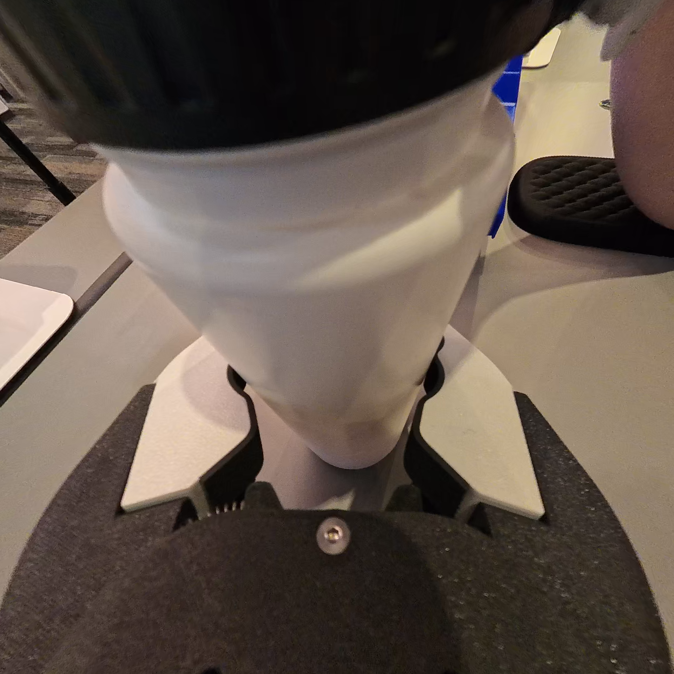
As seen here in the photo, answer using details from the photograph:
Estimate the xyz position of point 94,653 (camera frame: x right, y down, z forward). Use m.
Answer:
(-0.032, 0.042, 0.037)

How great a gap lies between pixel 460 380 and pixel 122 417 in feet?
0.321

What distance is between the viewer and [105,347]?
26.1 centimetres

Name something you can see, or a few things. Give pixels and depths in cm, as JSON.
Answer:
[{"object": "black screw lid", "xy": [255, 73], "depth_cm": 2.9}, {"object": "white bottle", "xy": [310, 291], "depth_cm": 4.4}, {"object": "grey table", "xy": [547, 346], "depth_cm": 22.1}]

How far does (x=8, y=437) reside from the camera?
223mm

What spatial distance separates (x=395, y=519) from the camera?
0.052 meters

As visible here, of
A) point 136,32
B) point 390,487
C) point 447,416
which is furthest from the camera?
point 390,487

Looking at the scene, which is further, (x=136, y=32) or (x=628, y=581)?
(x=628, y=581)

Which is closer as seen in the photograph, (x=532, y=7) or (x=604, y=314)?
(x=532, y=7)

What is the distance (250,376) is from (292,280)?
4.5 centimetres

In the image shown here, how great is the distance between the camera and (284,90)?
0.097ft

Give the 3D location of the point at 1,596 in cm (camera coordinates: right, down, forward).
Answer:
(-20.0, 15.5, 16.9)

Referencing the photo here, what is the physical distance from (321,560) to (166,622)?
0.023 meters

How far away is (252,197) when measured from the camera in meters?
0.038

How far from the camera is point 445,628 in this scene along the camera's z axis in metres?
0.040

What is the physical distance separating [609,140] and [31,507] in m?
0.676

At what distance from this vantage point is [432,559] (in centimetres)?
4.7

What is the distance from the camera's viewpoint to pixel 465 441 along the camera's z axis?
0.071 metres
